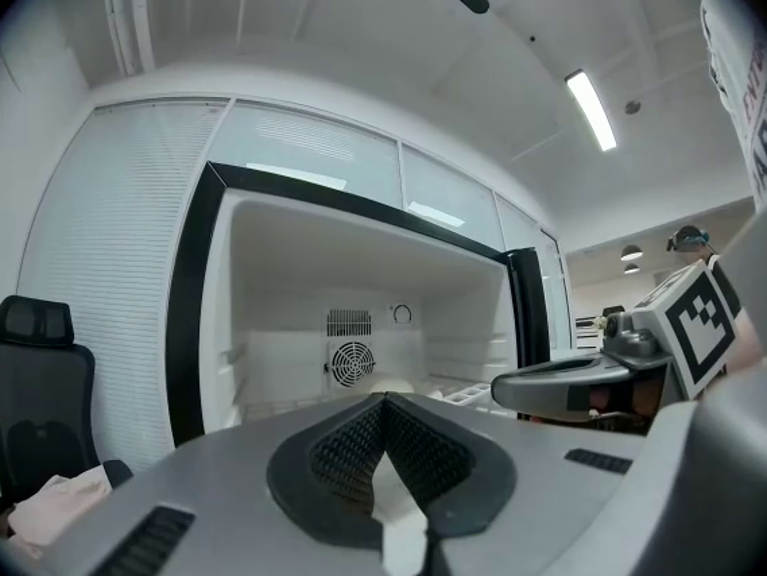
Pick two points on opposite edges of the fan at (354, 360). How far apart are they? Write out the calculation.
Real span: about 7.4 cm
Opposite edges: (333, 374), (369, 351)
Apparent span = sqrt((369 - 333)^2 + (374 - 351)^2) = 43 px
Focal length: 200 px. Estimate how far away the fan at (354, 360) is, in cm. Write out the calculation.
Depth = focal length * real span / apparent span = 200 * 7.4 / 43 = 34.4 cm
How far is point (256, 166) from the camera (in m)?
0.736
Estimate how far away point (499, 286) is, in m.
0.295
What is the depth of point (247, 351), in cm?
25.4
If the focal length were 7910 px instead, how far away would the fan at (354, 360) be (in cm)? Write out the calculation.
Depth = focal length * real span / apparent span = 7910 * 7.4 / 43 = 1361.3 cm
